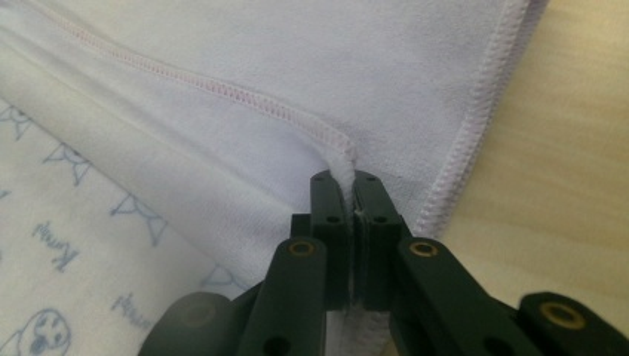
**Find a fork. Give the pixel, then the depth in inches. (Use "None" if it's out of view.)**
None

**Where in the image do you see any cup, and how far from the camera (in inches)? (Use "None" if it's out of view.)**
None

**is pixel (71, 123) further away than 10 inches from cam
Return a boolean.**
false

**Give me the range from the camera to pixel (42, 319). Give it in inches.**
approximately 4.4 inches

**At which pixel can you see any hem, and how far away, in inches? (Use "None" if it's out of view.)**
(343, 159), 4.2 inches

